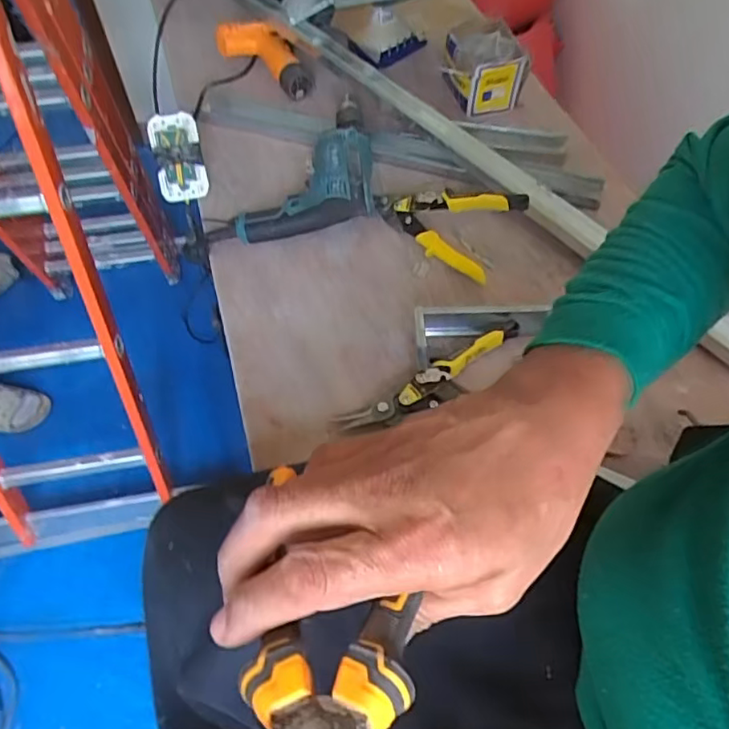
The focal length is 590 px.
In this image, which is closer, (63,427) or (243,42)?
(243,42)

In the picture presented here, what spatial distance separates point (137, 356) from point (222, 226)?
39.57 inches

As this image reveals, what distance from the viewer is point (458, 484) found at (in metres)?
0.234

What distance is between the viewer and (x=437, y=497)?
0.230 m

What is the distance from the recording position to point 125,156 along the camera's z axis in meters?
1.228

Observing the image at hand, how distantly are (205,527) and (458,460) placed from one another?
314 mm

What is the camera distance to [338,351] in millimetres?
686

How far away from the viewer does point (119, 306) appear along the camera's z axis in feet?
5.198

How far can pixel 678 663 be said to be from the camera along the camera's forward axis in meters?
0.260

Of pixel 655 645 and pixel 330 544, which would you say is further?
pixel 655 645

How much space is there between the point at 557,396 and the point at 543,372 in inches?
0.69

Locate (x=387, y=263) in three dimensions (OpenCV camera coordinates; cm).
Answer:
(3.0, -13.0, 76.0)

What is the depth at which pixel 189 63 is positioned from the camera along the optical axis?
0.992 metres

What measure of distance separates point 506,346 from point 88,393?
3.832 feet

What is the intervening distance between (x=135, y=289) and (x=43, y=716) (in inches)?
38.58

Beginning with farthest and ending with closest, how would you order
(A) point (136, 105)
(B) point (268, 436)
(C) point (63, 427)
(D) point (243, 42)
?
(A) point (136, 105) > (C) point (63, 427) > (D) point (243, 42) > (B) point (268, 436)

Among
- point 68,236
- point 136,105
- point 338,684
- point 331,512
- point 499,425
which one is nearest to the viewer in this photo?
point 338,684

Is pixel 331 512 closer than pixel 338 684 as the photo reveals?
No

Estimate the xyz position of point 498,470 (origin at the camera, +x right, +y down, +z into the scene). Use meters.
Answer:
(0.055, 0.044, 0.243)

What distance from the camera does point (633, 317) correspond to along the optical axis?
307 millimetres

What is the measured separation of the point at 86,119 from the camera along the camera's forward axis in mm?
1036

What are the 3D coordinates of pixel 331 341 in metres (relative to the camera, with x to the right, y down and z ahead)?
(-0.039, -0.027, 0.697)

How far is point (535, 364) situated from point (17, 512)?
121.2 cm
